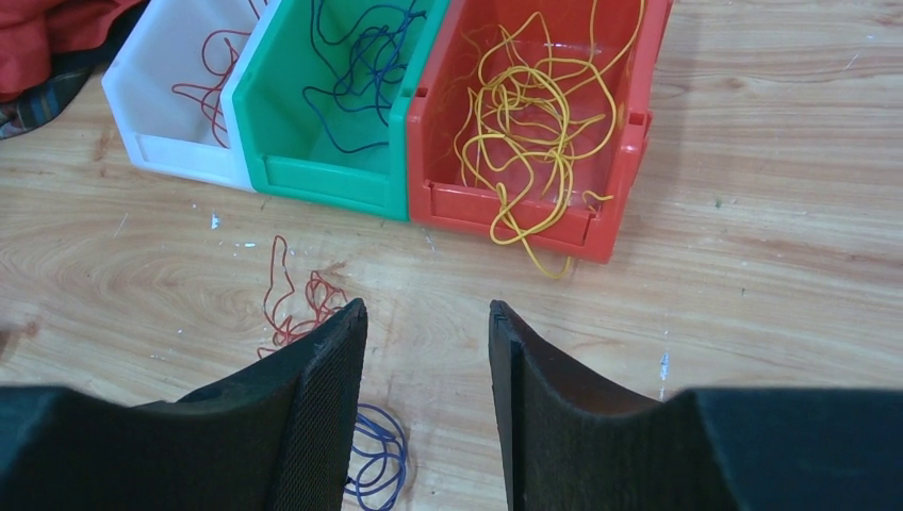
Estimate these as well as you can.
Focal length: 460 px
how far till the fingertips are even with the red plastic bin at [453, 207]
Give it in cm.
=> 11.2 cm
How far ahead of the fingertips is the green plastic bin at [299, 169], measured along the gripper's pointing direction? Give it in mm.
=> 154 mm
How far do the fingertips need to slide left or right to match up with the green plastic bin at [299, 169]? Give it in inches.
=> 3.6 in left
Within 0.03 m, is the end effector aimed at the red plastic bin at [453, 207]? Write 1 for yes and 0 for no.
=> 0
